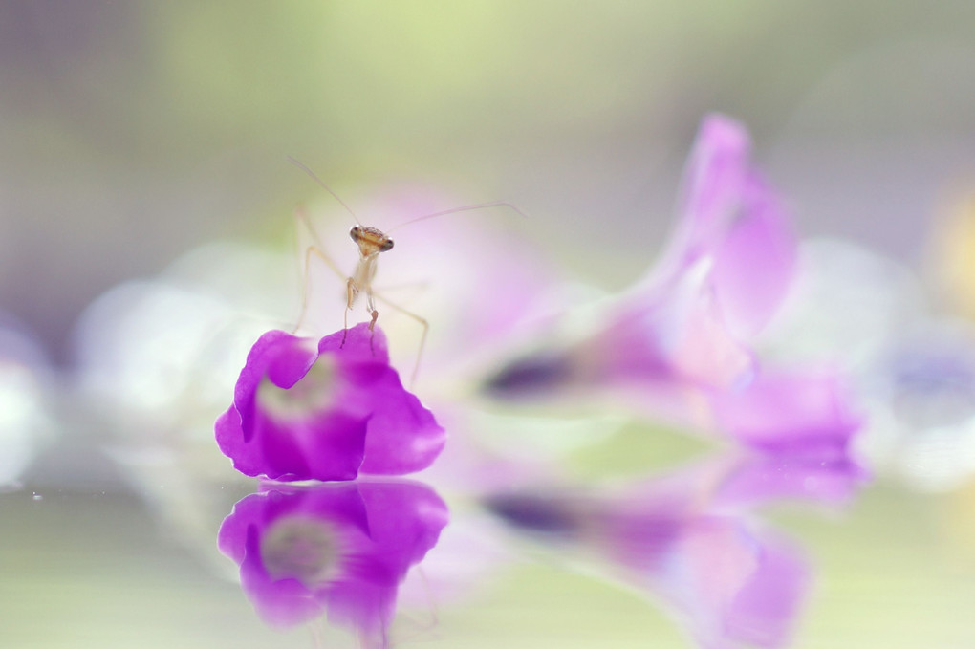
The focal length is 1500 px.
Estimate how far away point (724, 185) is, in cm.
11.2
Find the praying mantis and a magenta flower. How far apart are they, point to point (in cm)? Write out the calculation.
Praying mantis: pixel (369, 261), depth ≈ 12.6 cm
Magenta flower: pixel (686, 291), depth ≈ 11.0 cm
Difference across the image ≈ 2.5 cm
Depth difference = 12.6 - 11.0 = 1.6 cm
Distance = sqrt(difference across the image^2 + depth difference^2) = sqrt(2.5^2 + 1.6^2) = 3.0 cm
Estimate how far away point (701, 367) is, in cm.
10.8
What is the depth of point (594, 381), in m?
0.11
